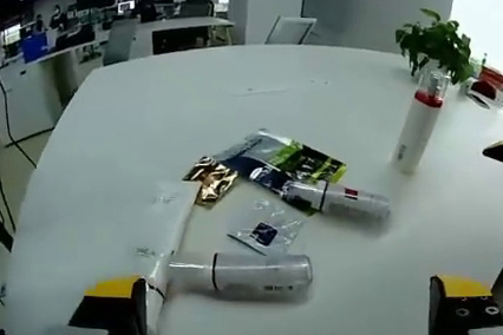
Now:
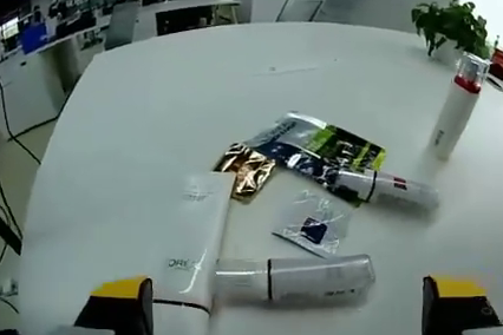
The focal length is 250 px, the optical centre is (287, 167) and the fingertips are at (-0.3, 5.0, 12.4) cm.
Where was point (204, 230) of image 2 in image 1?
[166, 229]
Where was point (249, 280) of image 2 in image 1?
[198, 272]
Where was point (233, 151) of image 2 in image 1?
[202, 163]
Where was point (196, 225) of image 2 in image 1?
[159, 225]
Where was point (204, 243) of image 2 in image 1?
[165, 240]
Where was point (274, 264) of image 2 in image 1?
[219, 258]
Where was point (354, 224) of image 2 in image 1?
[306, 230]
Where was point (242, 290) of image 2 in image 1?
[194, 281]
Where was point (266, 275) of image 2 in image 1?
[211, 267]
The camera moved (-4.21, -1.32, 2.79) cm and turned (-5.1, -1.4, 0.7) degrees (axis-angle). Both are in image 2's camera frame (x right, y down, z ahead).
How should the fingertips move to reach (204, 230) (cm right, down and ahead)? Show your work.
In image 1: (166, 229)
Lens distortion: too large to triangulate
Depth ≈ 20.3 cm
Right of the camera ≈ -7.2 cm
Down from the camera ≈ 5.4 cm
Offset = (right, down, depth) − fingertips = (-7.2, 5.4, 20.3) − (-0.3, 5.0, 12.4) = (-6.9, 0.4, 7.9) cm
Would closing now pinch that exact spot? no
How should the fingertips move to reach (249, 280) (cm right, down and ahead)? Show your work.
In image 1: (198, 272)
Lens distortion: too large to triangulate
Depth ≈ 16.8 cm
Right of the camera ≈ -2.8 cm
Down from the camera ≈ 8.2 cm
Offset = (right, down, depth) − fingertips = (-2.8, 8.2, 16.8) − (-0.3, 5.0, 12.4) = (-2.5, 3.2, 4.4) cm
Would closing now pinch that exact spot? no
